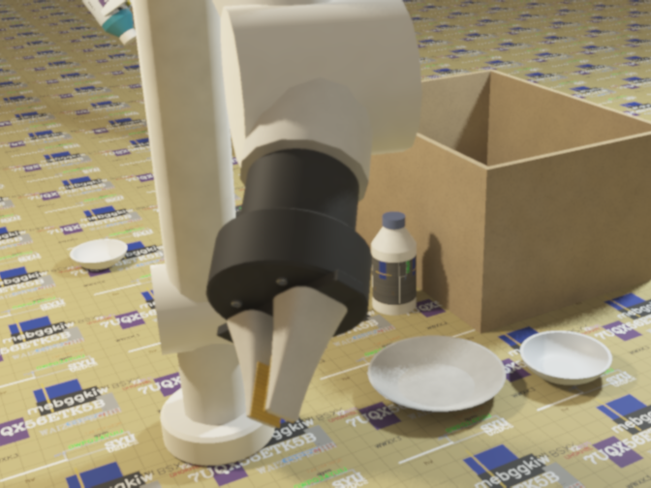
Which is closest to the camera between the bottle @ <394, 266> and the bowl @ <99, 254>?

The bottle is closest.

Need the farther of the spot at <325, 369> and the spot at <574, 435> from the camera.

The spot at <325, 369>, by depth.

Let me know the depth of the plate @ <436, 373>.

About 101.7 cm.

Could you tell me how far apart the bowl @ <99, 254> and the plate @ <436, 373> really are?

About 59.9 cm apart.

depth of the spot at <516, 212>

I'd estimate 105.6 cm.

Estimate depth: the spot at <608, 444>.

It's roughly 88.8 cm from the lens.

